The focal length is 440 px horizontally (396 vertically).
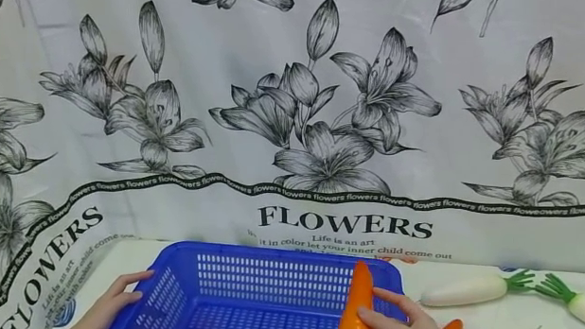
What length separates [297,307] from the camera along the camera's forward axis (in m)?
0.661

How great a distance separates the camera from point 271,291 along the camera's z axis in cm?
65.9

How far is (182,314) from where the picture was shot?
637 millimetres

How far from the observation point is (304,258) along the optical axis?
638 millimetres

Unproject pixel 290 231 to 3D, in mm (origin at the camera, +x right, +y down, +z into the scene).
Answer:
(-3, 135, 790)

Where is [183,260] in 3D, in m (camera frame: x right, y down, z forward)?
(-0.164, 0.161, 0.651)

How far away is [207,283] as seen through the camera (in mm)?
664

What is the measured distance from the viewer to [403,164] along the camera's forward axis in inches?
27.12

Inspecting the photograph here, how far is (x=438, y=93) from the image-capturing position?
0.616 m

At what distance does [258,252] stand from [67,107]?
1.212ft

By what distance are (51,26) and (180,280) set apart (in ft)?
1.389

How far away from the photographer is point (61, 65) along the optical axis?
644 mm

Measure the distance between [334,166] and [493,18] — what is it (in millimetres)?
294

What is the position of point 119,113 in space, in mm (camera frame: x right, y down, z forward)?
(-262, -85, 690)

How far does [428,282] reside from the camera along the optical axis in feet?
2.319
